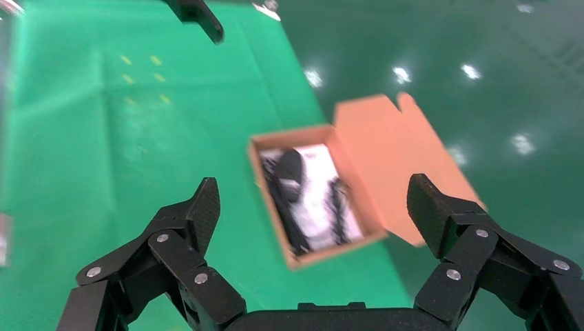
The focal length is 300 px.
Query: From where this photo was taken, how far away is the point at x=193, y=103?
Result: 62.7 cm
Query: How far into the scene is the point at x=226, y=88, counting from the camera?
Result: 67.2 cm
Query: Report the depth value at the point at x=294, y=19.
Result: 88.5 cm
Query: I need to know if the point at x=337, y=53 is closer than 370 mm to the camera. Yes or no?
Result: no
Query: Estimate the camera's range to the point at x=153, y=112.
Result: 58.8 cm
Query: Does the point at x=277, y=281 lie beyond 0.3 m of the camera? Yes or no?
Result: yes
